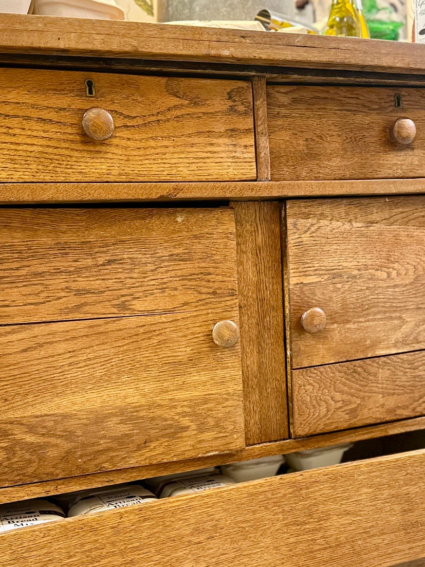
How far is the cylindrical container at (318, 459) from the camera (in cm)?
104.5
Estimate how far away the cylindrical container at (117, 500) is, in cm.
89.6
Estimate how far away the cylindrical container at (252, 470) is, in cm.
99.9
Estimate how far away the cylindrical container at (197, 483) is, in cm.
95.6
